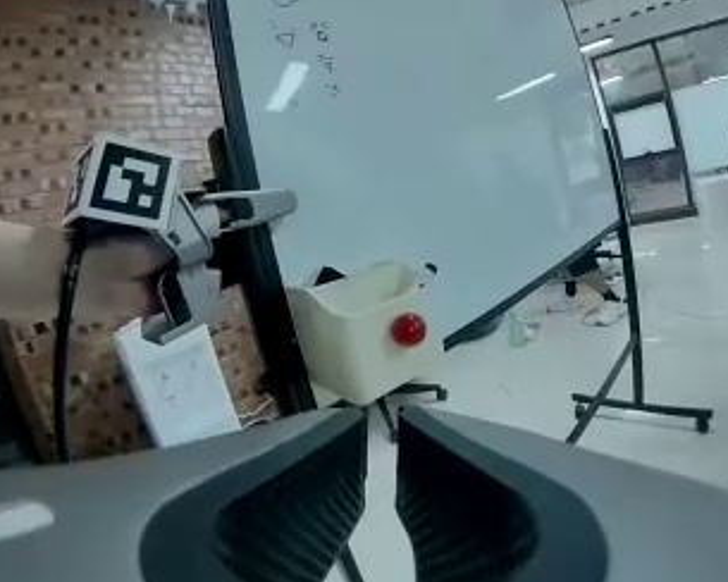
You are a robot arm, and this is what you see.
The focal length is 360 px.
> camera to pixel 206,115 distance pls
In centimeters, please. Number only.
151.4
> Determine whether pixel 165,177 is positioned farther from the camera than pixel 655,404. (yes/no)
No.
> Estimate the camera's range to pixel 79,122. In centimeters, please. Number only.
113.0
